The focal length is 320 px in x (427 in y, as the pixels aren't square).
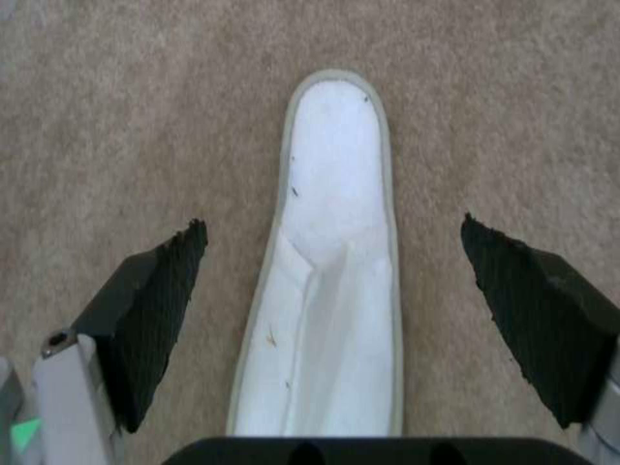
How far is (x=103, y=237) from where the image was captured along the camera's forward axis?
26.7 centimetres

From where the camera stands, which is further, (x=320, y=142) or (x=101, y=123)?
(x=101, y=123)

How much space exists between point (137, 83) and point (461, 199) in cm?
30.5

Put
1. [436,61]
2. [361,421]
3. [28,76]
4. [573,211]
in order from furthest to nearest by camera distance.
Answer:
[28,76], [436,61], [573,211], [361,421]

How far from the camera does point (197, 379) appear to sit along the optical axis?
229 mm

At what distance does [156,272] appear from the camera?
0.291ft

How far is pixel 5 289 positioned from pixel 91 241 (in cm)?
7.7

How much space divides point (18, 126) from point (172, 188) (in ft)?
0.592

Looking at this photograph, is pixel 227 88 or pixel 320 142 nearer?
pixel 320 142

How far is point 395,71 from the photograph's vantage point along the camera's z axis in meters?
0.274

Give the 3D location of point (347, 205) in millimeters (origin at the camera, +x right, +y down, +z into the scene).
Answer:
(27, -15, 225)

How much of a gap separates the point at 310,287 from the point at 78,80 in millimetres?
295

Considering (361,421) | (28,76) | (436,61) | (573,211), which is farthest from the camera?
(28,76)

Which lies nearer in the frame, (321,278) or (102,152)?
(321,278)

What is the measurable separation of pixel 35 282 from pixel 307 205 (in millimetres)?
238

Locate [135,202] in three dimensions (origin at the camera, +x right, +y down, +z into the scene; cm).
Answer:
(-15.2, -2.0, 27.2)

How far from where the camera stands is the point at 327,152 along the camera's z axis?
239 millimetres

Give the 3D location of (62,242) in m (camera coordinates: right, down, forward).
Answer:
(-0.215, 0.006, 0.271)

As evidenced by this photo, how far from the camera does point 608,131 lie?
23.9 cm

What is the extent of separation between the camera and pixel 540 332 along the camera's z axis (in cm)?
8.5

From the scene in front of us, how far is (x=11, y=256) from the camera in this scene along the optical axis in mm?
273

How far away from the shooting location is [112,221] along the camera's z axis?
27.0 cm

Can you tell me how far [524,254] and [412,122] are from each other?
0.185 metres
